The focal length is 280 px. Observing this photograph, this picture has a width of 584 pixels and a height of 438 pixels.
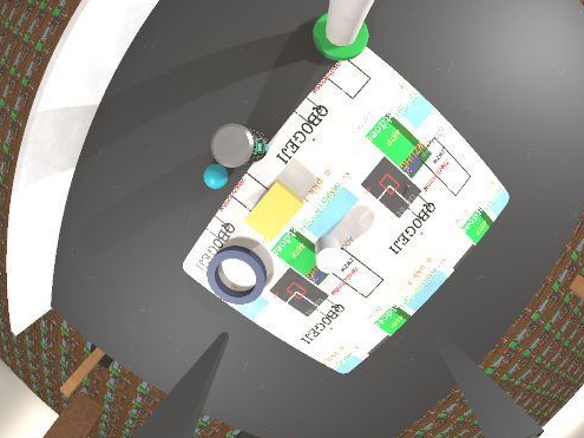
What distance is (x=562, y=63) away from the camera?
0.352 m

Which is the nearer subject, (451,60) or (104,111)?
(451,60)

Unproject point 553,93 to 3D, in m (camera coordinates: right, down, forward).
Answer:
(0.560, -0.269, 0.375)

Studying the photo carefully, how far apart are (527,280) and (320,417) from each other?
612 millimetres

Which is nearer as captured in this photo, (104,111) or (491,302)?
(104,111)

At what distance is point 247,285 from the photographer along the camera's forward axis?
0.511 metres

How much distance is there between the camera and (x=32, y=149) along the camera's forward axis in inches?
12.98

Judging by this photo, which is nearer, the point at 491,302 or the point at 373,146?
the point at 373,146

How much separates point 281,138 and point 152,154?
0.237 meters

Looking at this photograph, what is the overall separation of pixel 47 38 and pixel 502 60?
262.3cm

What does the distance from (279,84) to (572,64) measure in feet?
2.273

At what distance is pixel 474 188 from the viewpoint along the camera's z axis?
442 mm

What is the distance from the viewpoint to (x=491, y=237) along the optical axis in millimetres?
463

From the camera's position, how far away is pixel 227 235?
0.490 metres

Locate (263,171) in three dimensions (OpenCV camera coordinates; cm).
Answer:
(-4.7, -7.7, 45.9)

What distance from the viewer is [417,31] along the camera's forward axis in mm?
381

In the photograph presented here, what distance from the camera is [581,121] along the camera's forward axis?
379 millimetres
